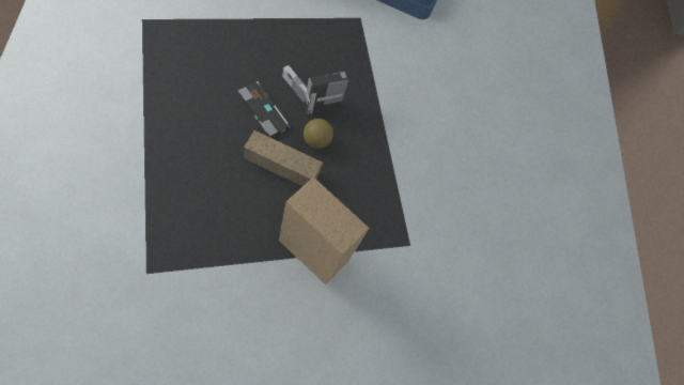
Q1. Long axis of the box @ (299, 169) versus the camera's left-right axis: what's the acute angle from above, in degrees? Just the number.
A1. 24

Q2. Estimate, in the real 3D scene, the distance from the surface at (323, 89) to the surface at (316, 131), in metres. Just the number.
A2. 0.06

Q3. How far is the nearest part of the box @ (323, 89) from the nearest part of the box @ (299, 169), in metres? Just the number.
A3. 0.07

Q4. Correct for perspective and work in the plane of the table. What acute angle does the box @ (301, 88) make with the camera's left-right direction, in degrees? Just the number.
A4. 52

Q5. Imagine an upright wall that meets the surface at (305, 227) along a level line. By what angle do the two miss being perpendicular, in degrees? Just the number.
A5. 89

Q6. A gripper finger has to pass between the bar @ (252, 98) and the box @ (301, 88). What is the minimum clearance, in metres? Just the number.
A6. 0.04

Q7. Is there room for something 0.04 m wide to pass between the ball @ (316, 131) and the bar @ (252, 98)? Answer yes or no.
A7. No.

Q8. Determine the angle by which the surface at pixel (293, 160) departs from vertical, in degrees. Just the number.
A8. 90

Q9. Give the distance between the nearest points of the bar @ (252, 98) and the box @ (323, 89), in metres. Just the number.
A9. 0.03

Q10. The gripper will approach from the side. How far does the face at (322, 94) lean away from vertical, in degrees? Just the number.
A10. 0

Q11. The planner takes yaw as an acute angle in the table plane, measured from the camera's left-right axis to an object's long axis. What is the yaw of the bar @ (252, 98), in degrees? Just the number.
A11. 55

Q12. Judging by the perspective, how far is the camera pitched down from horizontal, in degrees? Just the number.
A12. 64

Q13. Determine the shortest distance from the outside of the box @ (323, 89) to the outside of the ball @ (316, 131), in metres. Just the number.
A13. 0.02

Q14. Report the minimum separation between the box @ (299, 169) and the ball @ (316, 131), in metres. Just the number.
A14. 0.02

